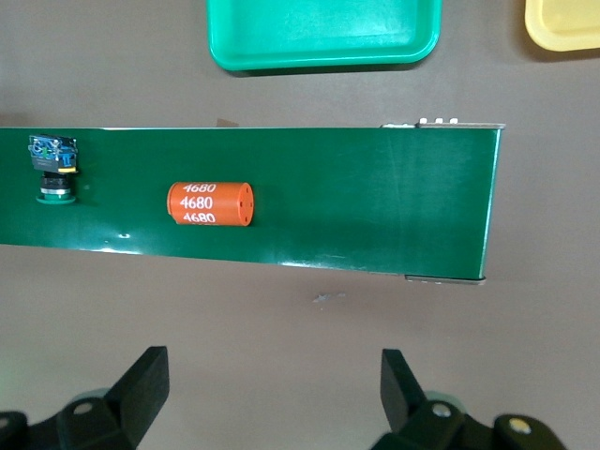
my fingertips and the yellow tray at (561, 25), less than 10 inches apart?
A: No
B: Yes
A

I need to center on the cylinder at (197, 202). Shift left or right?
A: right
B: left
B

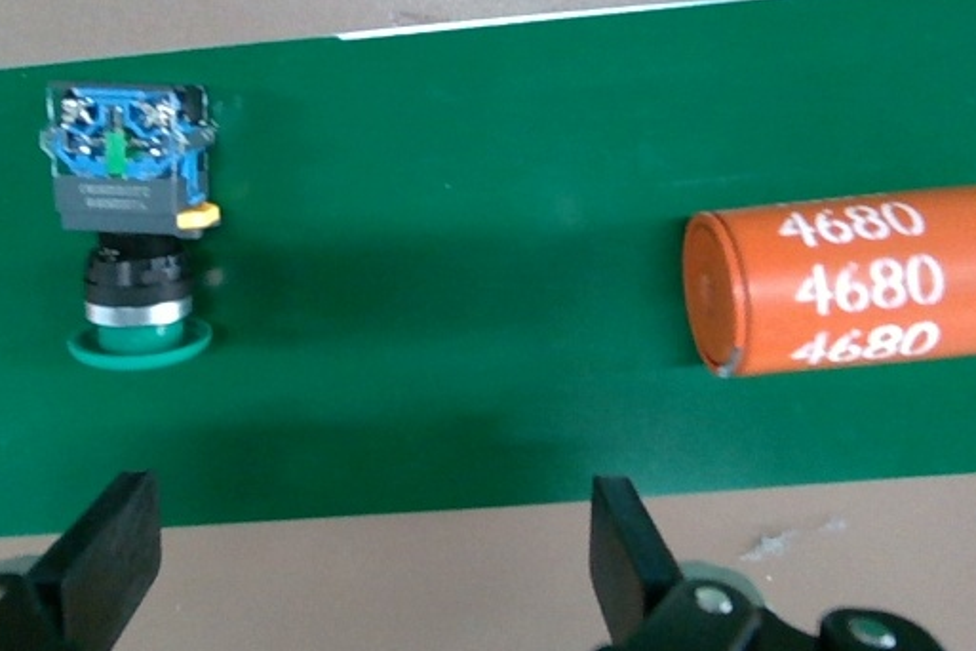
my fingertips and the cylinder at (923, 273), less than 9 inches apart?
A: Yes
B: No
A

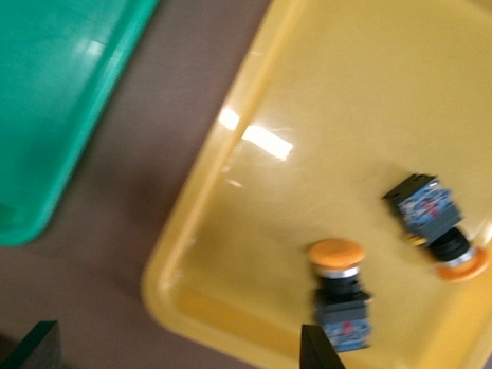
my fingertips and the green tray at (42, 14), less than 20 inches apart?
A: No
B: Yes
B

